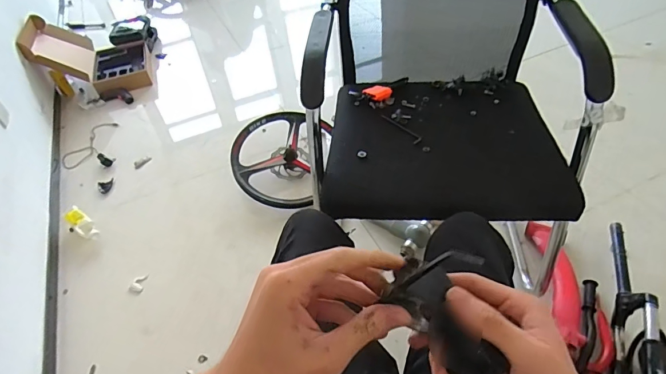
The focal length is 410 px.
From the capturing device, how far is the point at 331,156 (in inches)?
34.21

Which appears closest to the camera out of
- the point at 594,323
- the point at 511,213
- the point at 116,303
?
the point at 511,213

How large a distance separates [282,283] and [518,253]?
1.08 m

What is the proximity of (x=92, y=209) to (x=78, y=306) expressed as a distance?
0.36 meters

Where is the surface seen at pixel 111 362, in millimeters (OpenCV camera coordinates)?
(-571, 453, 1058)

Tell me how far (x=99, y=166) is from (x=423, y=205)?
1.34m

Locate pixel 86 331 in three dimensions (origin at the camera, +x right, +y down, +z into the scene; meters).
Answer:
(-0.662, 0.387, 1.102)

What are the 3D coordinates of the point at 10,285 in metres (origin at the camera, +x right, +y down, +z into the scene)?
(-0.804, 0.246, 1.024)

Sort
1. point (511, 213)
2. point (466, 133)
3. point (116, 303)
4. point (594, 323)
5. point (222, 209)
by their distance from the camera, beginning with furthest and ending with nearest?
point (222, 209) → point (116, 303) → point (594, 323) → point (466, 133) → point (511, 213)

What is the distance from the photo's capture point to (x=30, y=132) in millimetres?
1467

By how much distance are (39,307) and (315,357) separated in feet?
3.77

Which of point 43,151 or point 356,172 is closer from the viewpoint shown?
point 356,172

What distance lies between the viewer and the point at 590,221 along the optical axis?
1218mm

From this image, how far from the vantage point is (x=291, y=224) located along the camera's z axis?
2.191 ft

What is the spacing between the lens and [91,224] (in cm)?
132.8

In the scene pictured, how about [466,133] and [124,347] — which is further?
[124,347]

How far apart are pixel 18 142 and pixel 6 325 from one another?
0.70m

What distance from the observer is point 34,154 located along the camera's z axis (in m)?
1.45

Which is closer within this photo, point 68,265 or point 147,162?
point 68,265

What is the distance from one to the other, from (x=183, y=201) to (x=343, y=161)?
860mm

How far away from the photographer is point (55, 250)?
128.3cm

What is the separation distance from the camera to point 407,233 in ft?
3.99

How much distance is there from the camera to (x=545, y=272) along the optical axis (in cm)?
95.0
